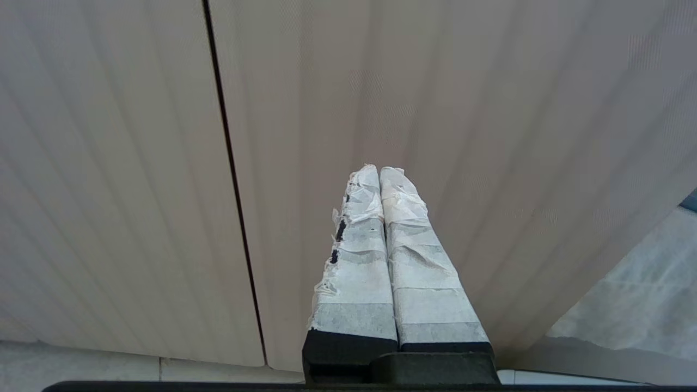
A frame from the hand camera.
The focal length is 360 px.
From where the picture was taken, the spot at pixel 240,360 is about 63.3 cm away.
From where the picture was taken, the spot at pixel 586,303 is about 46.0 cm away.
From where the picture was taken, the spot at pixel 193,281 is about 44.8 cm away.
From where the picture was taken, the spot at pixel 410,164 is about 30.3 cm away.
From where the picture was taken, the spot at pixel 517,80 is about 24.8 cm away.
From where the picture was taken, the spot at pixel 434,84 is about 25.2 cm away.
